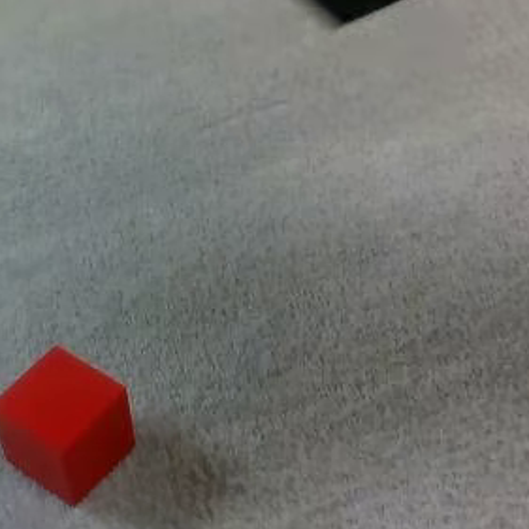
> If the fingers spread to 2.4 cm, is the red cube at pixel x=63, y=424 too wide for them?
yes
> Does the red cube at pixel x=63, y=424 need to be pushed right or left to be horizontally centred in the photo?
right
